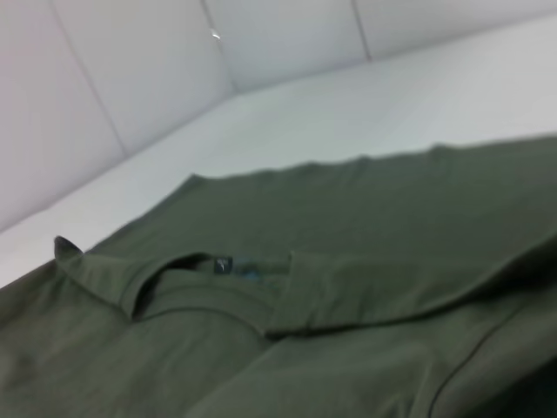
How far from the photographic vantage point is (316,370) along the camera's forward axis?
28.8cm

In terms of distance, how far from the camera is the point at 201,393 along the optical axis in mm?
314

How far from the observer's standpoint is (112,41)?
1.11m

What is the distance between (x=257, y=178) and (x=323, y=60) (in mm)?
606

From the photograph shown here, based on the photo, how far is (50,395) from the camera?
1.201ft

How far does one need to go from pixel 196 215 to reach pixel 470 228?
1.103 feet

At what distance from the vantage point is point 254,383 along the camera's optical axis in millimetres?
292

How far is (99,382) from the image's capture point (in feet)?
1.18

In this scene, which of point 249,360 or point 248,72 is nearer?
point 249,360

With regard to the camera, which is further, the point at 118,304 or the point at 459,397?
the point at 118,304

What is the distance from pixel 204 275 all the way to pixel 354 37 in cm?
81.7

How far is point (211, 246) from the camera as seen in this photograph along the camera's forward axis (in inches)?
20.25

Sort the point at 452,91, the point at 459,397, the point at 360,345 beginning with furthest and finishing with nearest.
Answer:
the point at 452,91, the point at 360,345, the point at 459,397

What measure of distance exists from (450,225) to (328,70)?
2.828 ft

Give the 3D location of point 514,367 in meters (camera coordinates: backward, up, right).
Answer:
(-0.249, -0.073, 0.108)

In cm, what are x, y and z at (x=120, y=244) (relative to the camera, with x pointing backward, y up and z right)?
(-61.9, -3.8, -19.1)

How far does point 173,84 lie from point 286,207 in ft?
2.60

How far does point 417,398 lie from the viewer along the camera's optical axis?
0.813 feet

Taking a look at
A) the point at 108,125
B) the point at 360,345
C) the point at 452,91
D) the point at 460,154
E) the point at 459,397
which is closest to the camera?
the point at 459,397

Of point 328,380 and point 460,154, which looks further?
point 460,154

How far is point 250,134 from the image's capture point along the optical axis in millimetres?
918

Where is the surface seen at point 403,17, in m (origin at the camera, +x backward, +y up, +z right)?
(-1.034, 0.377, 0.233)

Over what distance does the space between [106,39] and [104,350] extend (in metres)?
0.86
